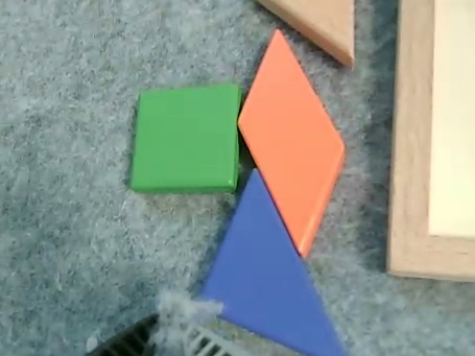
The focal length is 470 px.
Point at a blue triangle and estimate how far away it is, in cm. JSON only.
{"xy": [259, 279], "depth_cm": 13.9}
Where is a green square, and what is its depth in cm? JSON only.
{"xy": [187, 146], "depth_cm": 15.6}
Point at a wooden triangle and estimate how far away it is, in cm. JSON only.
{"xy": [324, 19], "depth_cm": 14.8}
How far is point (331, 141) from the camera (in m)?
0.140
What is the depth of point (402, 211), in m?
0.130
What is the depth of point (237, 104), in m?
0.153
